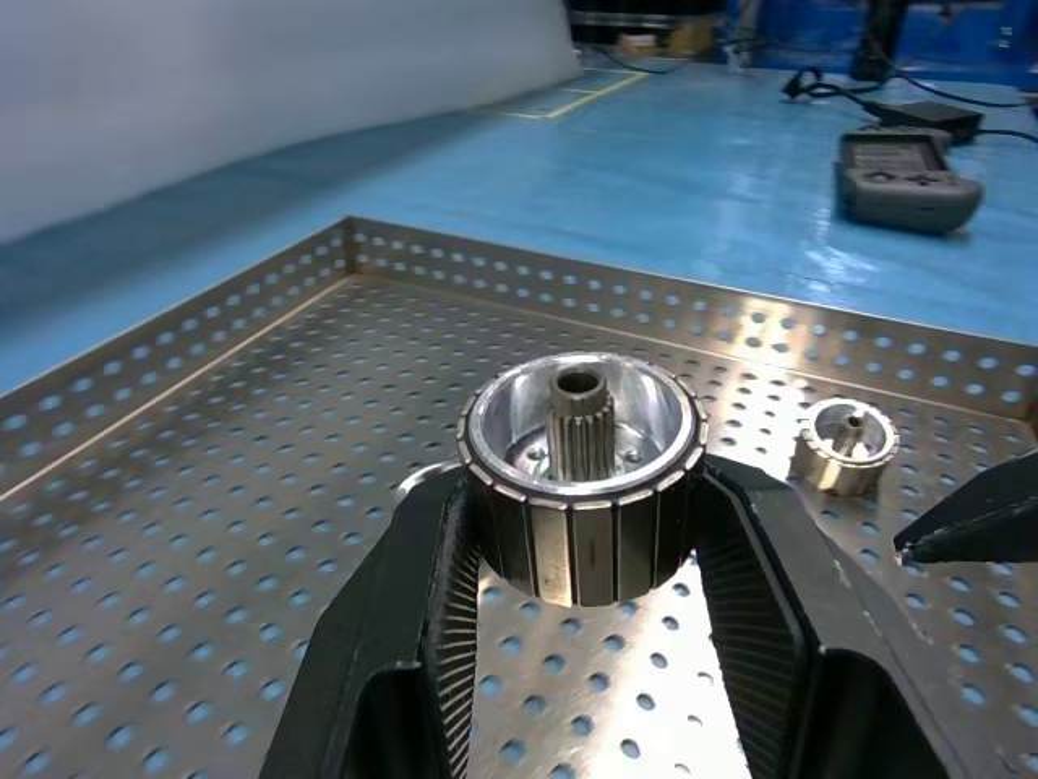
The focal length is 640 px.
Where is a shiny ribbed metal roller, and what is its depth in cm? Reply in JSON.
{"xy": [581, 445], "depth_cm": 9.0}
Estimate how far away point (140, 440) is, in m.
0.292
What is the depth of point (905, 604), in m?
0.225
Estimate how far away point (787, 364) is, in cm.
34.0
